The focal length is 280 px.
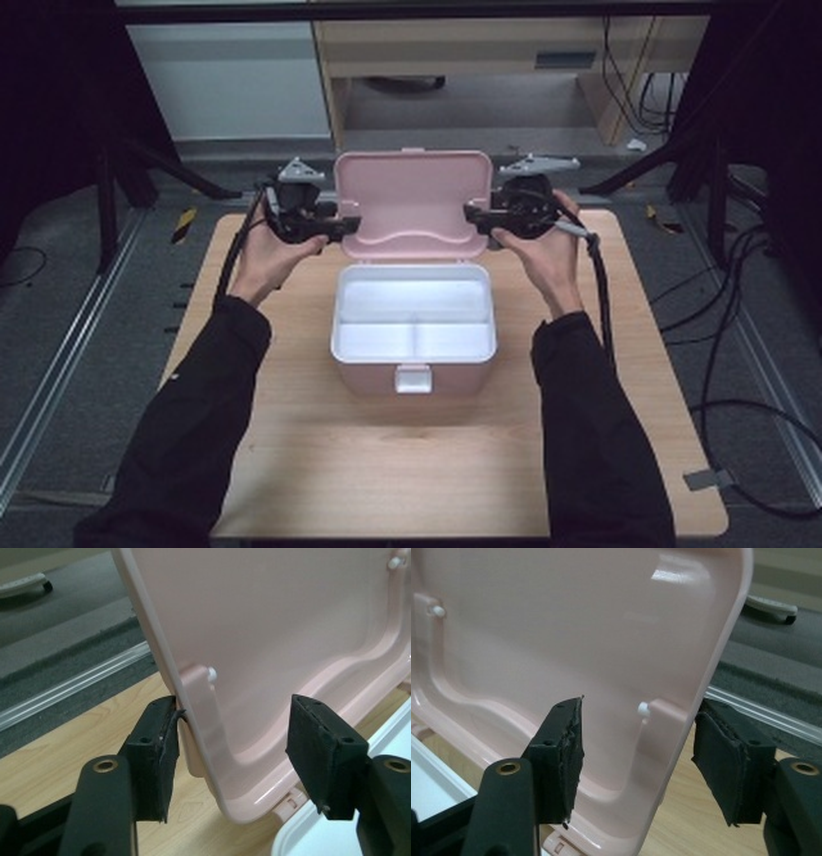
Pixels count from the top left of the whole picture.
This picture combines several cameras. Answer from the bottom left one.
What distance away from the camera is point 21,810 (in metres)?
0.286

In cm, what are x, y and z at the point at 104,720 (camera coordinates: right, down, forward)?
(-12.8, 2.4, 35.5)

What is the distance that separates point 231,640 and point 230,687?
23 millimetres

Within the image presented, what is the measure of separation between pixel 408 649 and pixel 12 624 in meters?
1.694

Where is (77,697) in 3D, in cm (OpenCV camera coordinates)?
(-52.2, -1.8, 113.6)

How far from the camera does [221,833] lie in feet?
0.890

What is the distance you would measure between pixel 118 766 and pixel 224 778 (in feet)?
0.282

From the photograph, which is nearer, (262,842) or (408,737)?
(262,842)

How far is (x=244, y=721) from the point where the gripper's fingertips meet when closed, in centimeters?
4.4

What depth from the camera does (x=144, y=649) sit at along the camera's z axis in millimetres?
1294

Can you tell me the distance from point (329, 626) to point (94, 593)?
165.2 cm

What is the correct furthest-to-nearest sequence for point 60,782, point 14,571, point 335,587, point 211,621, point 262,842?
point 14,571 → point 60,782 → point 262,842 → point 335,587 → point 211,621

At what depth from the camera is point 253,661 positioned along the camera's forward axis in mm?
152

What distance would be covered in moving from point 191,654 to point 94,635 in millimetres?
1385

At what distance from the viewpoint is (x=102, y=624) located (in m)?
1.408

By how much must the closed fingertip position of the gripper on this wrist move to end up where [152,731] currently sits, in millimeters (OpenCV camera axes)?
(-24, 1, -38)

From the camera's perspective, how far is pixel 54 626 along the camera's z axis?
139.7 cm

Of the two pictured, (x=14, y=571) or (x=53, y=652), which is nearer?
(x=14, y=571)

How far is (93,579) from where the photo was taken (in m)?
1.657

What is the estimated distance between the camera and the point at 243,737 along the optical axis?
0.513ft

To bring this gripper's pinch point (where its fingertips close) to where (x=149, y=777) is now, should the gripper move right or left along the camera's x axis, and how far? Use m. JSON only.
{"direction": "left", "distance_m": 0.024}

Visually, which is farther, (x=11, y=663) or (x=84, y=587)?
(x=84, y=587)

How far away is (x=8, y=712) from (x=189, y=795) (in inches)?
43.39

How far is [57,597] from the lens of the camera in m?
1.551

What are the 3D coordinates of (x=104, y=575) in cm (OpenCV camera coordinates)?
(-61.2, -76.8, 168.3)

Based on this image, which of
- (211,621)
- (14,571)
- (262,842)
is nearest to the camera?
(211,621)

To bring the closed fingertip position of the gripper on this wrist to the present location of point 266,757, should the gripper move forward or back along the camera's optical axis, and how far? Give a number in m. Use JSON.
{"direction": "forward", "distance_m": 0.047}
